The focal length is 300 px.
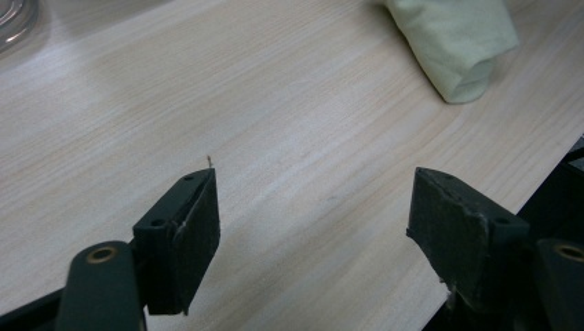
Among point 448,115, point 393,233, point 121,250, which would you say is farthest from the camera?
point 448,115

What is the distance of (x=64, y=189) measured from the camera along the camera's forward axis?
122 mm

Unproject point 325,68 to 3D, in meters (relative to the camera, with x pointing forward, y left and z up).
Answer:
(0.163, -0.018, 0.053)

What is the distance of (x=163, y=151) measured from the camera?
13.4 centimetres

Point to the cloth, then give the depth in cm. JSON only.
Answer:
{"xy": [455, 47], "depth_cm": 15.6}

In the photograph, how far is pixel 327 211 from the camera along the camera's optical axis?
128 millimetres

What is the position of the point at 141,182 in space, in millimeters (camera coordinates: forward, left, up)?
(126, 64, -7)

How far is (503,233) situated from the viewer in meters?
0.06

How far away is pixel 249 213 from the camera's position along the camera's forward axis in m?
0.12

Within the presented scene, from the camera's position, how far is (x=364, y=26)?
0.18m

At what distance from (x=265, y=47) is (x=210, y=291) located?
0.13m

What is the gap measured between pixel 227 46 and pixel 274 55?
26 millimetres

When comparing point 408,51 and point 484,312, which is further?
point 408,51

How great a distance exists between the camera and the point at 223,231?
0.12m

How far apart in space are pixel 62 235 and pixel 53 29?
0.12 metres

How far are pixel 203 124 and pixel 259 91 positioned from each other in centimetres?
3.3

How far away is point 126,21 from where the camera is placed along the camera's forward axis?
0.17 m

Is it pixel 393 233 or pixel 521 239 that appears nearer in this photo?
pixel 521 239
